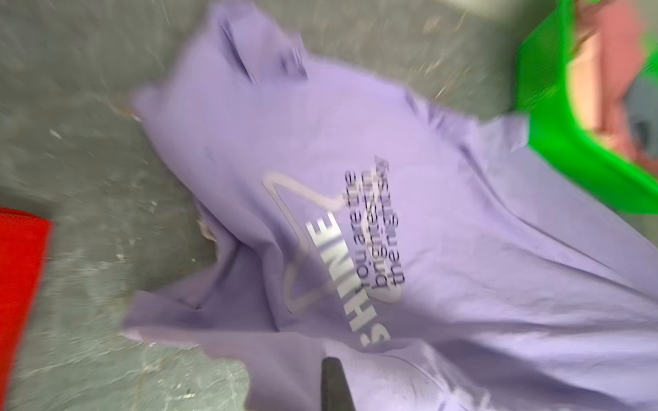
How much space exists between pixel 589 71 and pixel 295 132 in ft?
1.245

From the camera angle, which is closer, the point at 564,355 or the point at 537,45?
the point at 564,355

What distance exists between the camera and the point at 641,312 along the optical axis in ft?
1.229

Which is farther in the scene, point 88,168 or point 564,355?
point 564,355

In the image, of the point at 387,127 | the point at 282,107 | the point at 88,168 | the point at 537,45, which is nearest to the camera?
the point at 88,168

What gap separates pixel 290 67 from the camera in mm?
319

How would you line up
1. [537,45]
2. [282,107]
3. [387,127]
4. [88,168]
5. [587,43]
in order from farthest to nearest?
[537,45] → [587,43] → [387,127] → [282,107] → [88,168]

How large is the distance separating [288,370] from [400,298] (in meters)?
0.240

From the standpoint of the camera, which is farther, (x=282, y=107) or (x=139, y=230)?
(x=282, y=107)

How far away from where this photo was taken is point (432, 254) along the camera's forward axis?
1.115 feet

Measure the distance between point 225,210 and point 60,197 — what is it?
123 mm

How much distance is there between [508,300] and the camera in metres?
0.347

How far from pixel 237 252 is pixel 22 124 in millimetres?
188

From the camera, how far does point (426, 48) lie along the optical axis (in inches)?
17.11

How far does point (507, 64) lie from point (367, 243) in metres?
0.400

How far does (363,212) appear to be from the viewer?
0.319 metres

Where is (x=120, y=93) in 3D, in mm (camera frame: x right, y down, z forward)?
(-182, -91, 263)

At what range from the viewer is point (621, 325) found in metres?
0.358

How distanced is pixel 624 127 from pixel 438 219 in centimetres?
29.6

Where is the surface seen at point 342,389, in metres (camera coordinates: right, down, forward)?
(0.003, 0.044, 0.078)

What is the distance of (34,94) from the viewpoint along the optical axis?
0.237 meters

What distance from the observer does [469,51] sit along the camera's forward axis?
1.550 ft

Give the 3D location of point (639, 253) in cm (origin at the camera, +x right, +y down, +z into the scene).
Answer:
(42.3, 6.2, 43.2)
